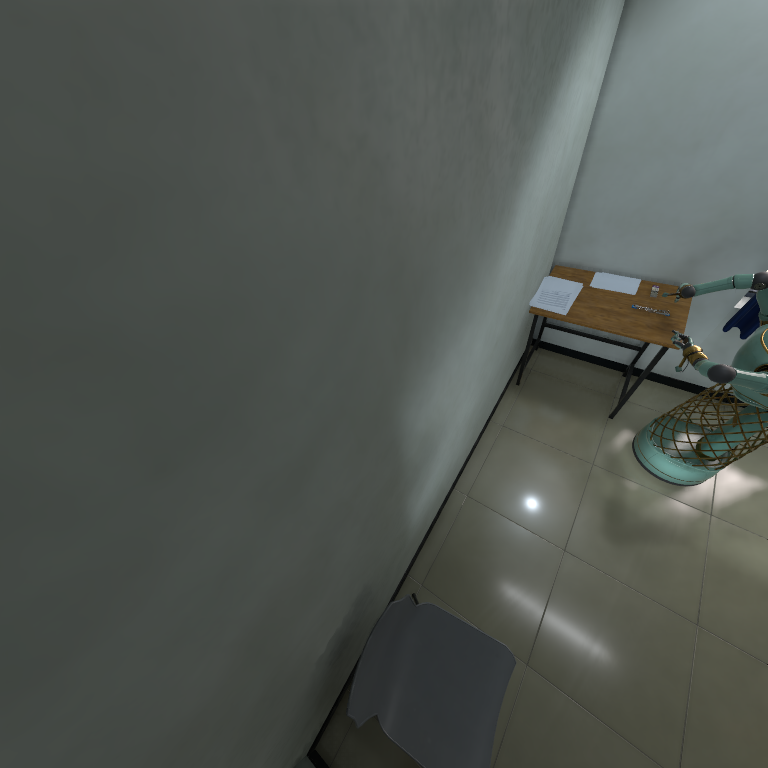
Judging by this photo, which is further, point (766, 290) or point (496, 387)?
point (496, 387)

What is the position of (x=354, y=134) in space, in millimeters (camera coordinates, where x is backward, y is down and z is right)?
(-396, -320, -38)

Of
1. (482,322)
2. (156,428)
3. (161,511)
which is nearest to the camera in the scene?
(156,428)

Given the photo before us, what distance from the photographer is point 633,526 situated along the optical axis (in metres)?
1.801

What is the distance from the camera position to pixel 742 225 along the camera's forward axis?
1.474 meters

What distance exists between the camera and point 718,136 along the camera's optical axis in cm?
132.2

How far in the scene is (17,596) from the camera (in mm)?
279

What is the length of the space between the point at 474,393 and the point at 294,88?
4.658 ft

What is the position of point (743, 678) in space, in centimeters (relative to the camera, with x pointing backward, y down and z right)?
(-139.0, 132.5, 161.7)

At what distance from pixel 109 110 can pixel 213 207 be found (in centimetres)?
8.6

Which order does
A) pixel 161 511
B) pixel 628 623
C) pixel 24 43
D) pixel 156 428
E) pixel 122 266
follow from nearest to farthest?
pixel 24 43
pixel 122 266
pixel 156 428
pixel 161 511
pixel 628 623

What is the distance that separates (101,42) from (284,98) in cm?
15.0

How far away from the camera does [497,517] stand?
6.419 ft

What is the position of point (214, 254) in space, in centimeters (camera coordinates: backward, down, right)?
(-31.0, -13.0, -17.0)

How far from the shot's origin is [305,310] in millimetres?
436

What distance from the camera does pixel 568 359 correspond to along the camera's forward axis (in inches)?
100.95

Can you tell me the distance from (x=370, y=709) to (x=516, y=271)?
1.830 m

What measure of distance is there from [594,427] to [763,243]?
125.3 centimetres

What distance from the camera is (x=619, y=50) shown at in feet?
4.278

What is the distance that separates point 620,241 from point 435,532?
2067 millimetres

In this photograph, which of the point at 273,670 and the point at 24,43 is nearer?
the point at 24,43

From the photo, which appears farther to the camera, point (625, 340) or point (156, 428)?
point (625, 340)

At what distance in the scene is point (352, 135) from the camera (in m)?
0.394
